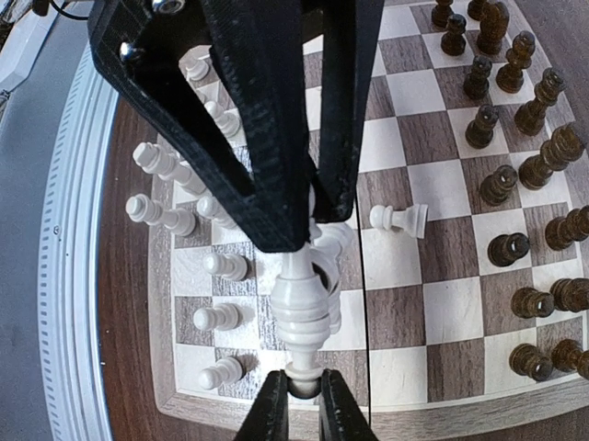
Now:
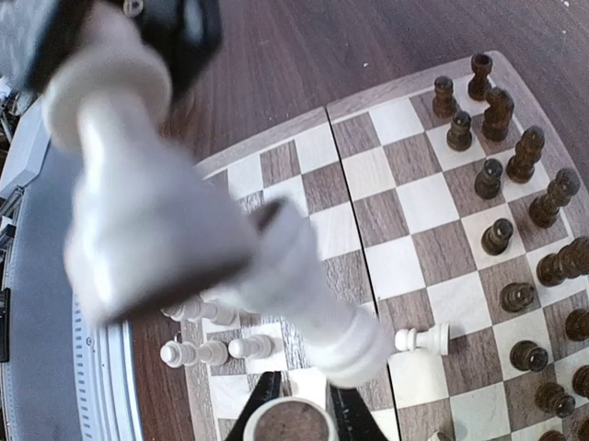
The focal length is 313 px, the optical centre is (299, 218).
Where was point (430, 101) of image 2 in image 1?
[429, 11]
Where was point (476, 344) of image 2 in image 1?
[453, 231]
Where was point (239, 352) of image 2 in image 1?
[207, 209]
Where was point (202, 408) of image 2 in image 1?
[160, 285]
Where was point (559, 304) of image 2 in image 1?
[539, 209]
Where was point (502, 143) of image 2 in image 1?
[494, 57]
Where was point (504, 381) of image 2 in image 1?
[481, 276]
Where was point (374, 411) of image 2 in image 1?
[341, 290]
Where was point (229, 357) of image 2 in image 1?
[196, 225]
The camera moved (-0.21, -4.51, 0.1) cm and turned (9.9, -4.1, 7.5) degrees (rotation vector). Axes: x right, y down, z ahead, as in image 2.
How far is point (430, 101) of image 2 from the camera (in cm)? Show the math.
Match in image 1: (429, 11)
Lens distortion: too large to triangulate
Depth by eye ≈ 18.7 cm
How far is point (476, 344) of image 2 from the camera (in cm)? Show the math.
Match in image 1: (453, 231)
Lens distortion: too large to triangulate
Depth by eye ≈ 13.3 cm
